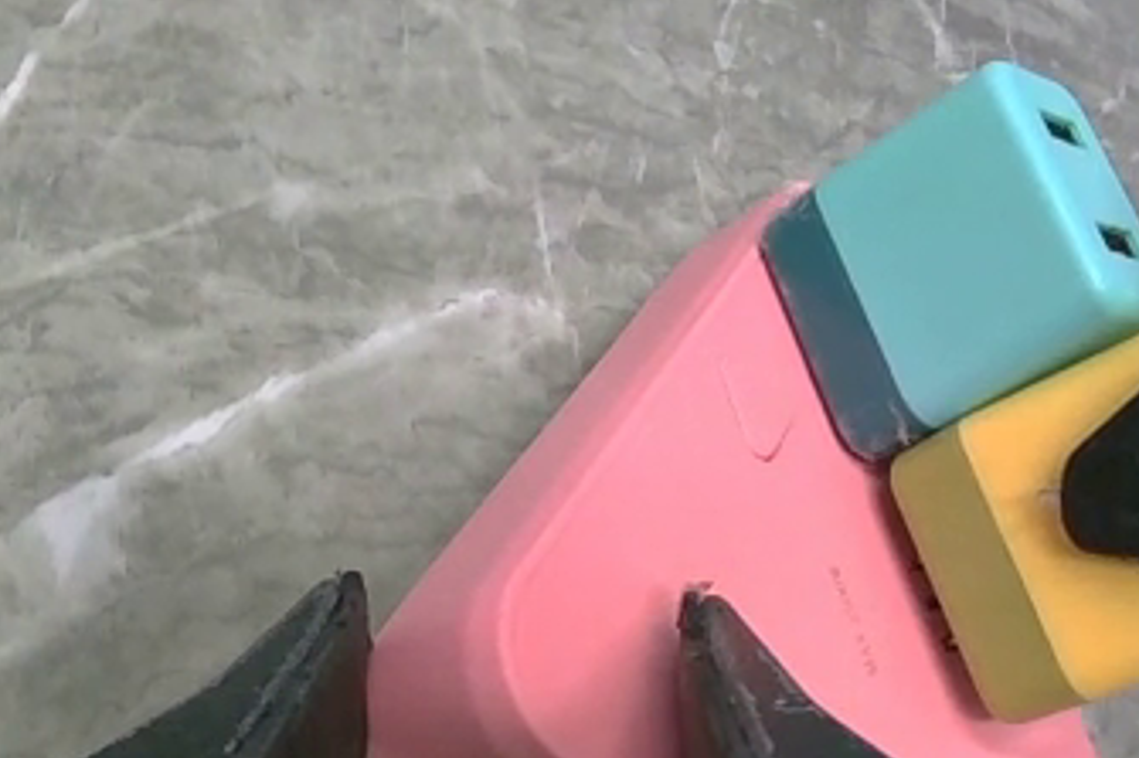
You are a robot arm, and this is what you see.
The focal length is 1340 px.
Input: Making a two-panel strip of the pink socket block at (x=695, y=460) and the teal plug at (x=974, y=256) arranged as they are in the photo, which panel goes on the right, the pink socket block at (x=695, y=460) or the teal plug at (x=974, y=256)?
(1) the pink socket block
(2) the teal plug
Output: (2)
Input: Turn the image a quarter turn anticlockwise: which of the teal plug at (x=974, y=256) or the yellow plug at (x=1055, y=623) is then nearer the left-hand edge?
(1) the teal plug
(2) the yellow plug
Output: (1)
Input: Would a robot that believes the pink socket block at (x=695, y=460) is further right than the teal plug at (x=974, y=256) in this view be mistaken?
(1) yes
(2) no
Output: (1)
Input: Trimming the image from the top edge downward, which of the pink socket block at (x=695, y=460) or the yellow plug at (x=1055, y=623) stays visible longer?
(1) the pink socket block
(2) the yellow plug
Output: (2)
